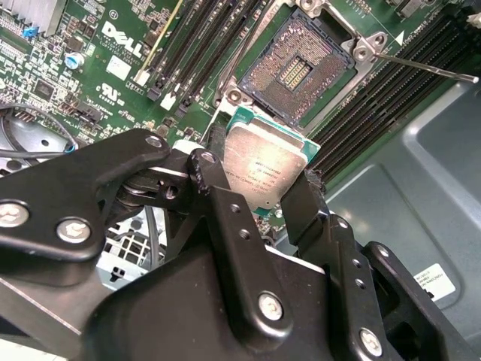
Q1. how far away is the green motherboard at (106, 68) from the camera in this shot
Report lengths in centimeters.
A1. About 20cm

